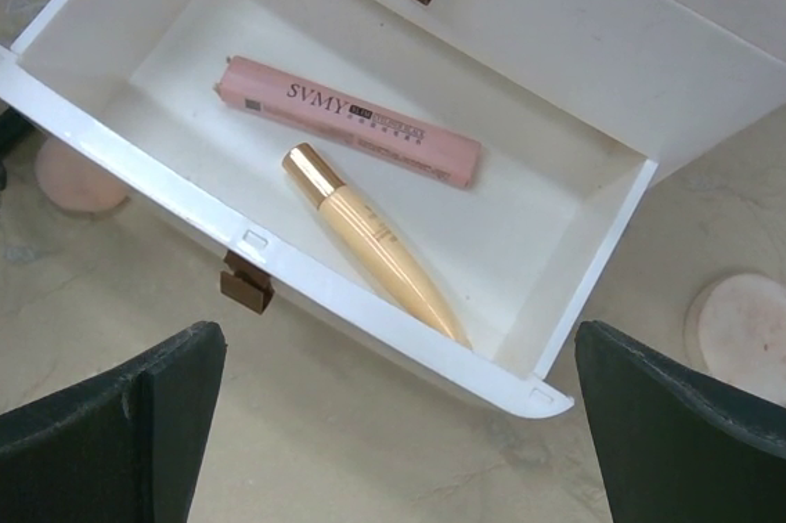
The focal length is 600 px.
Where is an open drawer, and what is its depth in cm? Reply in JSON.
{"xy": [126, 143], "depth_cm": 22.6}
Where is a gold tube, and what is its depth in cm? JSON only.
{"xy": [375, 245], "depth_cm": 27.9}
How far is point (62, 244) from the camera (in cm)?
35.9
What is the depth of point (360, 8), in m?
0.31
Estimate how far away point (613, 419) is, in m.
0.12
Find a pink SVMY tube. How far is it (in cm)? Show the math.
Pixel: (354, 121)
Edge pixels: (222, 76), (478, 168)
Apparent size = √((478 − 222)² + (168 − 76)²) = 272 px
Real size ≈ 13.1 cm
Depth = focal length × real size / apparent size = 600 × 13.1 / 272 = 28.9 cm
